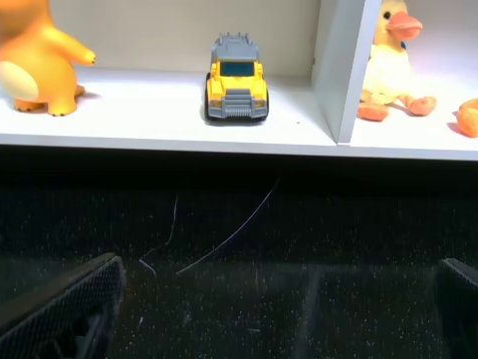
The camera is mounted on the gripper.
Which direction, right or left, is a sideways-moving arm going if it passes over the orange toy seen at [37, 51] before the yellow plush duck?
Right.
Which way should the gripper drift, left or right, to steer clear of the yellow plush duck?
Left.
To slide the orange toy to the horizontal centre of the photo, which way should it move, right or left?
Right.
